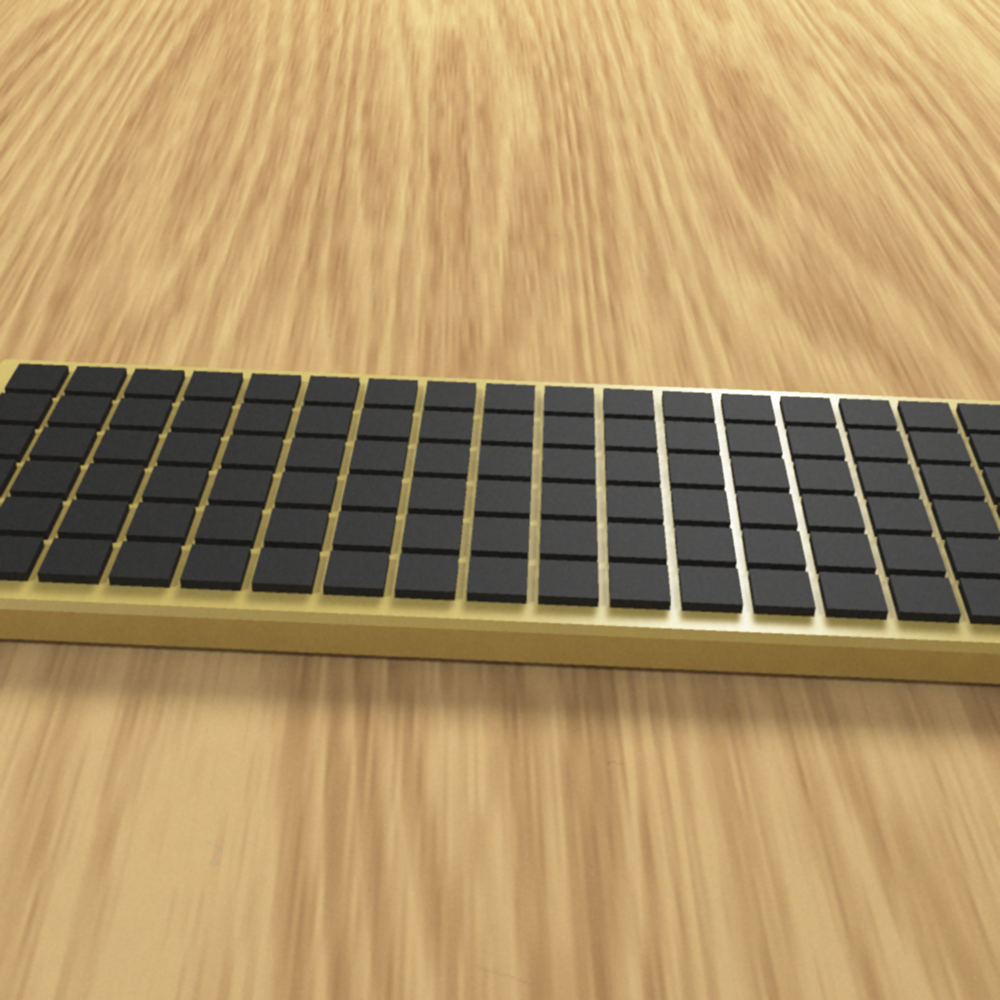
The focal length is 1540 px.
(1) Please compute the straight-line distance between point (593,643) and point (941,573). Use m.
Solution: Somewhere around 0.099 m.
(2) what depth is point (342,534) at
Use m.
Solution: Estimated at 0.426 m.
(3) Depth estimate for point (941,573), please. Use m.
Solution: Close to 0.419 m.
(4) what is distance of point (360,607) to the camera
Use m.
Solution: About 0.404 m from the camera.
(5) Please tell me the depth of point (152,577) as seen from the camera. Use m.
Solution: 0.407 m, roughly.
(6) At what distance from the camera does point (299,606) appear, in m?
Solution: Around 0.403 m.
